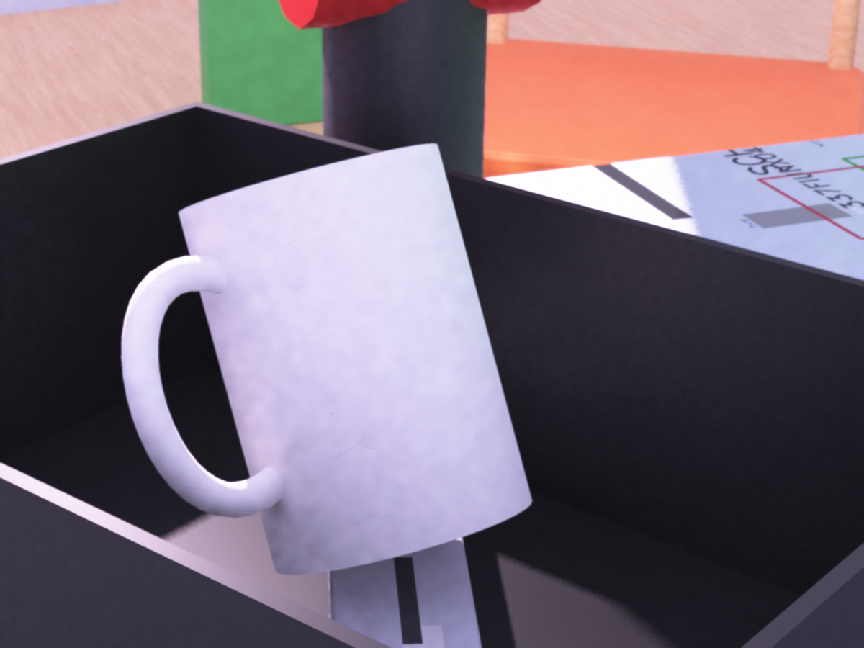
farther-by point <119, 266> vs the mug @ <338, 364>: 23 centimeters
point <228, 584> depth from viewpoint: 40 centimeters
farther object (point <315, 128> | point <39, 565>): point <315, 128>
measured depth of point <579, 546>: 65 centimeters
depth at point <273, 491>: 51 centimeters
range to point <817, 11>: 414 centimeters
